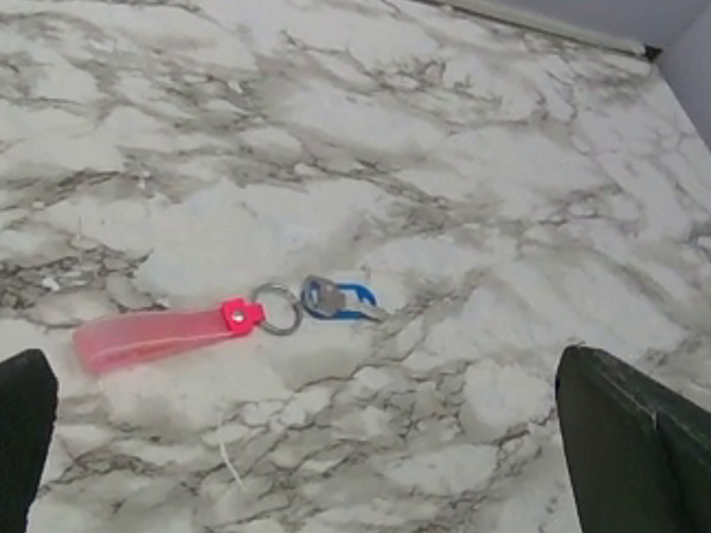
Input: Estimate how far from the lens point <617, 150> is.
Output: 0.754m
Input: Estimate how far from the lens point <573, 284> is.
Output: 0.606m
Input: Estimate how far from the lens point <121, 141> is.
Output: 0.480m
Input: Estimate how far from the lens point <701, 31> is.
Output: 0.911m
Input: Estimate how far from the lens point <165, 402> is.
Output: 0.400m
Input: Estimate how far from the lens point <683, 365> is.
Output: 0.614m
